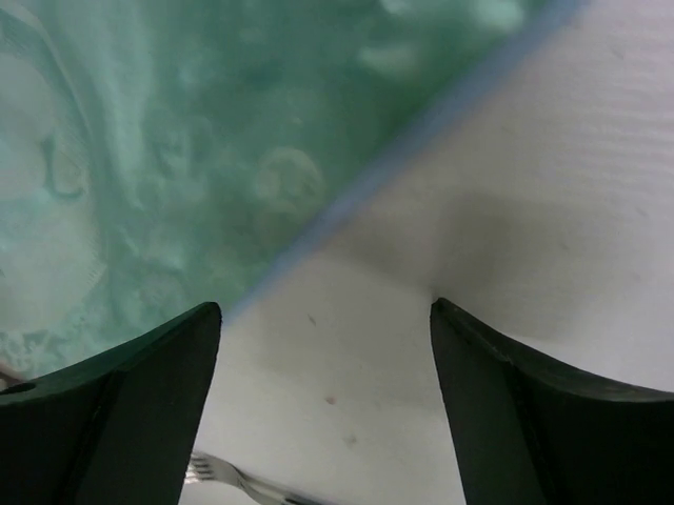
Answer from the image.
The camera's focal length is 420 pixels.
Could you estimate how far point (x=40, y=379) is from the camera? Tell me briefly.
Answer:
Somewhere near 8.4 centimeters.
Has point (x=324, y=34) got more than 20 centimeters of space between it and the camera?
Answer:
No.
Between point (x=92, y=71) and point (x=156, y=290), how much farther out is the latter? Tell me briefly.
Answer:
Depth difference is 4.9 centimeters.
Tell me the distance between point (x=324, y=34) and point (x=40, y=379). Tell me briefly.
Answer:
That's roughly 11.1 centimeters.
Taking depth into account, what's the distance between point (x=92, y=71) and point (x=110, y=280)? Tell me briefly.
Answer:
Roughly 11.0 centimeters.
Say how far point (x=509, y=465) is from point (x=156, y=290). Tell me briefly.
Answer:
My estimate is 18.3 centimeters.
